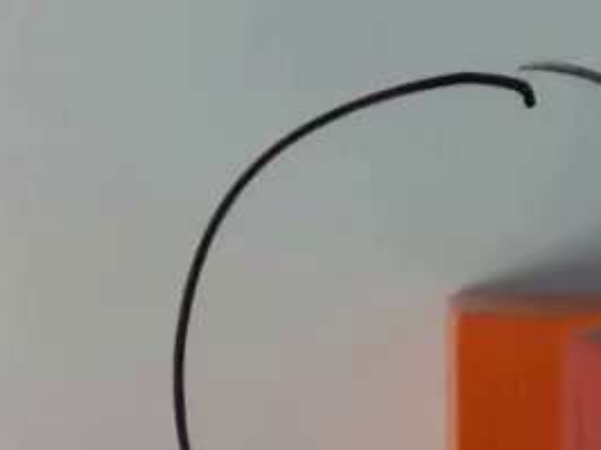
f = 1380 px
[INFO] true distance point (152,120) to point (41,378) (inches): 1.8
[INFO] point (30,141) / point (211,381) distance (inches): 2.0
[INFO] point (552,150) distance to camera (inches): 8.9
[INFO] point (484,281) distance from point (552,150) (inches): 1.0
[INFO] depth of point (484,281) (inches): 8.9
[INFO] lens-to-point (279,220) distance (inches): 9.0
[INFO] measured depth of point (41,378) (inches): 9.1
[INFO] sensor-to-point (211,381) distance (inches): 9.0
